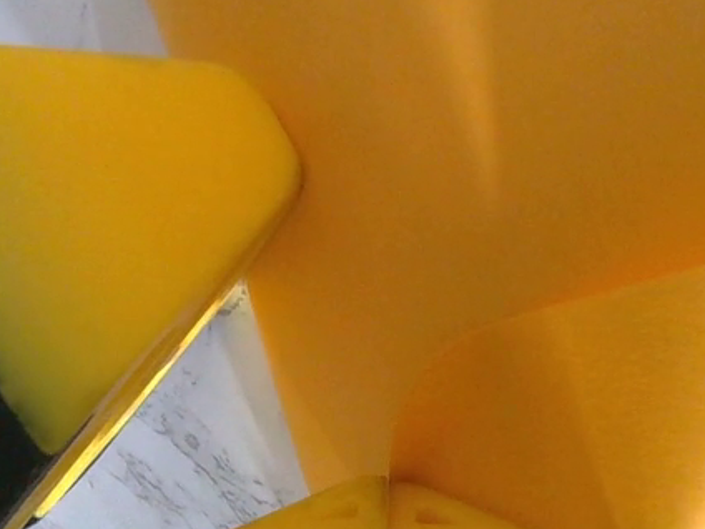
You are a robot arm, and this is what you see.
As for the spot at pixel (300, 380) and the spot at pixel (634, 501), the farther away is the spot at pixel (300, 380).
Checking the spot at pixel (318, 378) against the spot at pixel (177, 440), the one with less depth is the spot at pixel (318, 378).
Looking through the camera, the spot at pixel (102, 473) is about 7.5in away.
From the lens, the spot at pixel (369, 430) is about 3.7in away.
